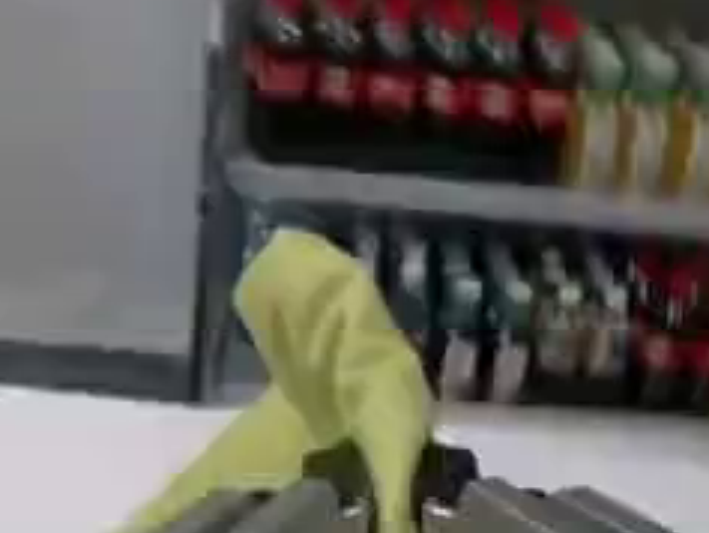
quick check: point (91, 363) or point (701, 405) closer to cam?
point (701, 405)

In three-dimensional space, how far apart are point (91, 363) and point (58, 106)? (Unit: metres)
0.53

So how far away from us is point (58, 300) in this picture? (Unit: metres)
2.04

